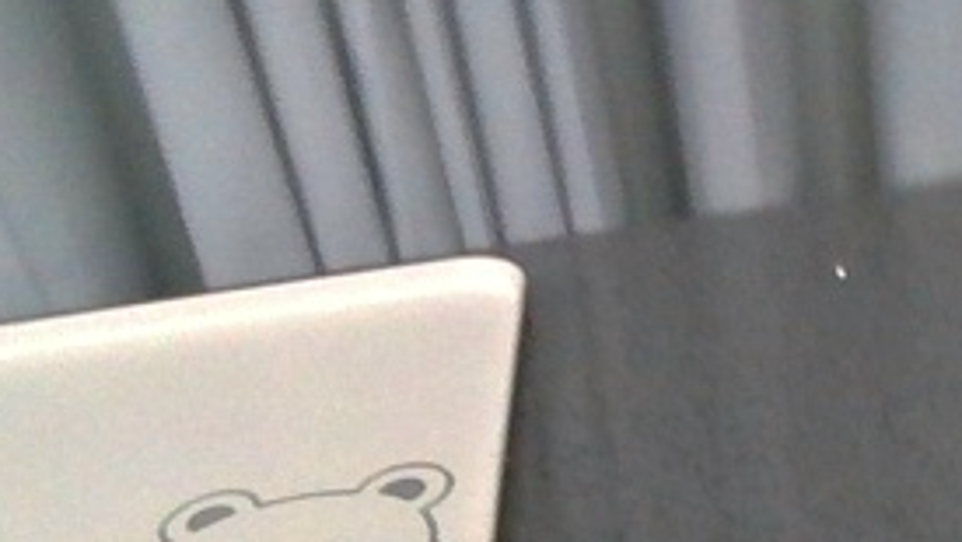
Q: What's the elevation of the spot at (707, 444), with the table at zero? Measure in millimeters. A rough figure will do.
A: ~0 mm
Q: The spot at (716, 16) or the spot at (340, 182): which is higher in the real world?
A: The spot at (716, 16)
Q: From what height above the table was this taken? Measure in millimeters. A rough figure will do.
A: ~244 mm
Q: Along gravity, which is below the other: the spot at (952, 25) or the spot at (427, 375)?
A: The spot at (427, 375)
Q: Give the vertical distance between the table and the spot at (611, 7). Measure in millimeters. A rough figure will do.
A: ~105 mm
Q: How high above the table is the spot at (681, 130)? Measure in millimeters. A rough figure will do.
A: ~40 mm
